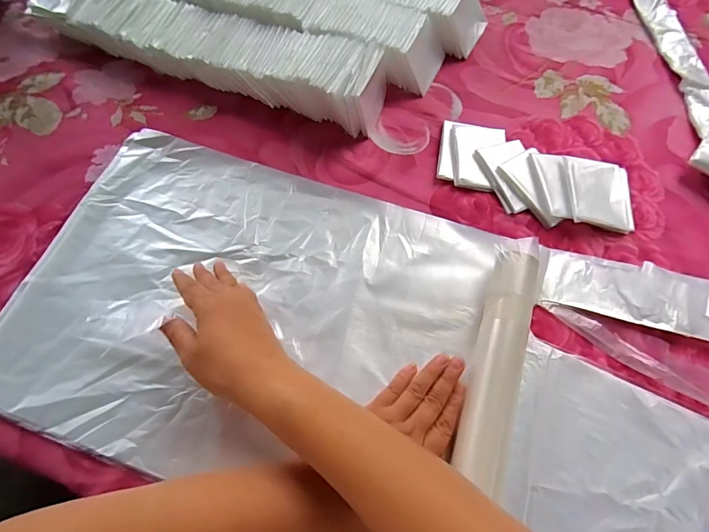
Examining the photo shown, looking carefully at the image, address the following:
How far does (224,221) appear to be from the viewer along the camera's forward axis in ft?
1.356

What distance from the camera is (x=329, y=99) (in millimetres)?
431

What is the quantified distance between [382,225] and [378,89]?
0.559ft

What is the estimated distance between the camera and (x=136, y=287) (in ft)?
1.271

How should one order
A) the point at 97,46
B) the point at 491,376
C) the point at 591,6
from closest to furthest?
1. the point at 491,376
2. the point at 97,46
3. the point at 591,6

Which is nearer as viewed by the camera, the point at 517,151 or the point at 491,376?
the point at 491,376

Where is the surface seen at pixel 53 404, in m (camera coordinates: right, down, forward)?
(-0.256, 0.118, 0.338)

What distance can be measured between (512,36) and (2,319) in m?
0.681

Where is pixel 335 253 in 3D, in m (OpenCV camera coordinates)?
(-0.020, -0.013, 0.406)

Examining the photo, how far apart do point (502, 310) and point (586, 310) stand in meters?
0.097

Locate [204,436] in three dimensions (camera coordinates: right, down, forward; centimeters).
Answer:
(-12.6, 14.2, 33.8)

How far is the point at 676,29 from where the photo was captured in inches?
21.31

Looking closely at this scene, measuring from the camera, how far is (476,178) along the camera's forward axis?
43.7 centimetres

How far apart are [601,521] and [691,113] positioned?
1.537ft

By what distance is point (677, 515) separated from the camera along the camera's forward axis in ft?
1.078

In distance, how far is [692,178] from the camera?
457mm

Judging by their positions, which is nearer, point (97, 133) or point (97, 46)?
point (97, 133)

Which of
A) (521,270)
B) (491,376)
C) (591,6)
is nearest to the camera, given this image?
(491,376)

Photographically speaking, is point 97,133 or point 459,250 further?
point 97,133

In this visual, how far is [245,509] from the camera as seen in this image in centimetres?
27.3

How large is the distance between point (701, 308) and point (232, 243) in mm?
454

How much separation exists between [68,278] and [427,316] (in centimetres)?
35.2

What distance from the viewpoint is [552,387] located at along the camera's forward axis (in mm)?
364
